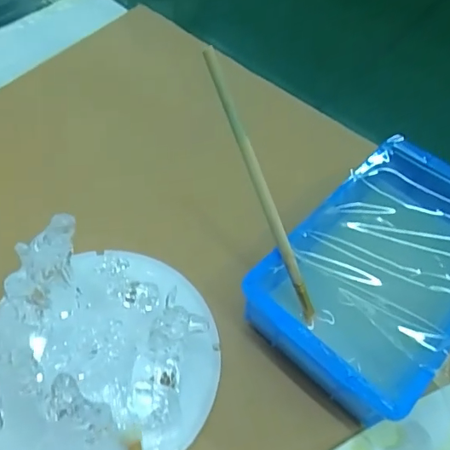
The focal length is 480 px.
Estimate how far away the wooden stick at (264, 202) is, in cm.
23.1
